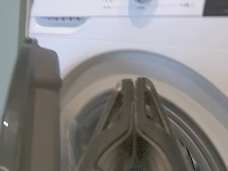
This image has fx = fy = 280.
(1) camera to the spot at (209, 29) longer than camera to the spot at (54, 4)?
Solution: no
(2) How far apart, point to point, are the spot at (224, 143) and the spot at (215, 117)? Answer in a sentence.
Solution: The segment joining the spot at (224, 143) and the spot at (215, 117) has a length of 3.1 cm.
(3) Distance, the spot at (54, 4) to the spot at (103, 55)? Answer in a sentence.
Solution: The 3D distance between the spot at (54, 4) and the spot at (103, 55) comes to 15.9 cm.
(4) What's the z-distance of the spot at (103, 55) from the camera? Answer in a sentence.
Solution: From the lens, the spot at (103, 55) is about 41.9 cm away.
(5) So how much further back is the spot at (92, 78) than the spot at (224, 143), then? Answer in a sentence.
Solution: Relative to the spot at (224, 143), the spot at (92, 78) is further back by 12.8 cm.
(6) Give me the depth of the spot at (215, 117). Answer in a sentence.
Solution: The camera is separated from the spot at (215, 117) by 32.9 cm.
